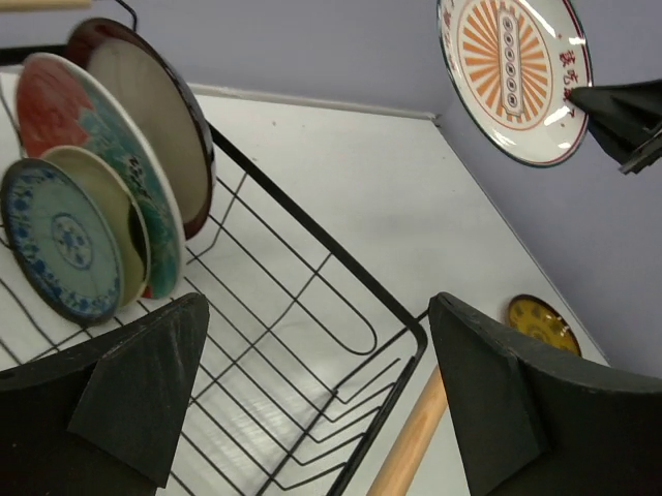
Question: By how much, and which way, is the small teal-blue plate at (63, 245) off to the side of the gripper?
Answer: 232 mm to the left.

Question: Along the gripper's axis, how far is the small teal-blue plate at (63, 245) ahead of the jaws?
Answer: Around 148 mm.

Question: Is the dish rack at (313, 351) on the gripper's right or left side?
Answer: Left.

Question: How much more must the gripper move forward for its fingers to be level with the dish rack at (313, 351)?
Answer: Around 124 mm.

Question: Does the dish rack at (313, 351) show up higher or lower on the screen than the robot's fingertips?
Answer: Lower.

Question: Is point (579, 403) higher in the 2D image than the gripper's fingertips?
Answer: No.

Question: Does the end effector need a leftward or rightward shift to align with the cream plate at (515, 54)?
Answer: Right.

